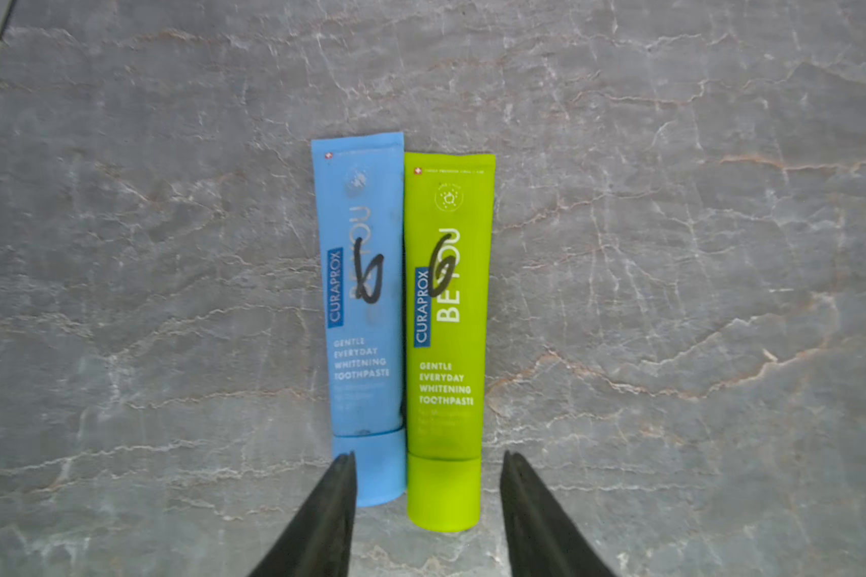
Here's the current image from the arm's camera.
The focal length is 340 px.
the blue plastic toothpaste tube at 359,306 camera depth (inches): 5.6
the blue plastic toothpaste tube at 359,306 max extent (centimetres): 15.1
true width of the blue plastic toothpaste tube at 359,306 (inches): 1.2
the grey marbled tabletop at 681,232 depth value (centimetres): 16.9
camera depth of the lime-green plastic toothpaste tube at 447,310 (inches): 5.7
